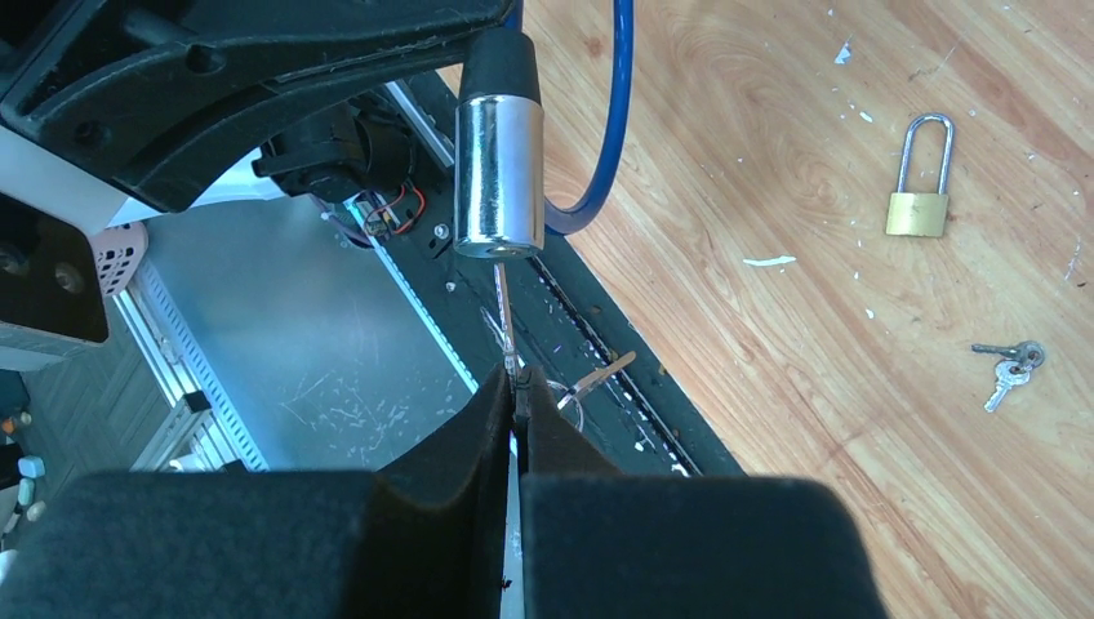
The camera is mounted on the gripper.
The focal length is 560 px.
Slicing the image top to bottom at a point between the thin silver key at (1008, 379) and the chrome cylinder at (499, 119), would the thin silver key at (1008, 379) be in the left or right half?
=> right
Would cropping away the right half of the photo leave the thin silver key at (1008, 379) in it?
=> no
